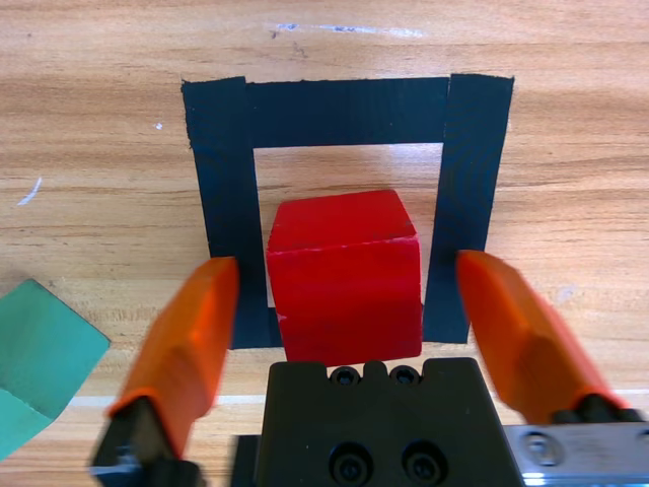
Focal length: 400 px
wondering how long the red cube is
Use inches. Don't use digits.
two inches
With the gripper opened to 2.6 inches, will the red cube fit between the fingers?
yes
